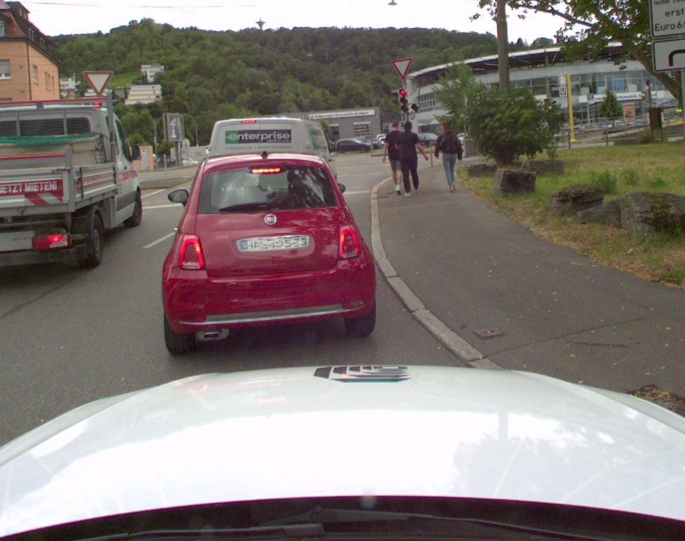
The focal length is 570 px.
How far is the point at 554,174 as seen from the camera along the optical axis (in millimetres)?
13713

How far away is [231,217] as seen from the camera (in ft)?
14.2

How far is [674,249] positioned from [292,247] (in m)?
4.38

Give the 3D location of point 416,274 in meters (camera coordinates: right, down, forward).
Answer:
(0.81, 0.02, 6.36)

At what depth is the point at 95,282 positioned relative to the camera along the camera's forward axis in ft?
22.6

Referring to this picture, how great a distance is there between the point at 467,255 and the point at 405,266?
0.89 metres

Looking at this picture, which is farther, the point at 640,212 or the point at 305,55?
the point at 305,55

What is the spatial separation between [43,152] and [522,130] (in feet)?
44.2

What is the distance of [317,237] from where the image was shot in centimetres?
432

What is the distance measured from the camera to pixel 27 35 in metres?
47.1

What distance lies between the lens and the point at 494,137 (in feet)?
56.7

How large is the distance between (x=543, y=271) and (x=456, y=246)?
182 centimetres

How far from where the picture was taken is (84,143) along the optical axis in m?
8.12

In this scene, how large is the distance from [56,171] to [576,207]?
25.2ft

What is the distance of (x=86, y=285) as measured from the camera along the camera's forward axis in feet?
22.6

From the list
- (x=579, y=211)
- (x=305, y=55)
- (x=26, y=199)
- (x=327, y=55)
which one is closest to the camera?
(x=26, y=199)

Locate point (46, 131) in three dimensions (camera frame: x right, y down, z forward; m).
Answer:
(-4.55, -2.11, 8.66)

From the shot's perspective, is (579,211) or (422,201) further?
(422,201)

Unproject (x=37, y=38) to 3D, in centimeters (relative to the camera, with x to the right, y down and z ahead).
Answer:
(-2846, -2113, 5061)

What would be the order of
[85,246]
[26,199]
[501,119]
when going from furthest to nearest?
[501,119] > [85,246] > [26,199]

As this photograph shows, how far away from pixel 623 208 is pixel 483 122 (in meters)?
11.1

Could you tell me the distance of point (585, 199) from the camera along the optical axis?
851 cm

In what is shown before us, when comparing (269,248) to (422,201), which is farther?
(422,201)
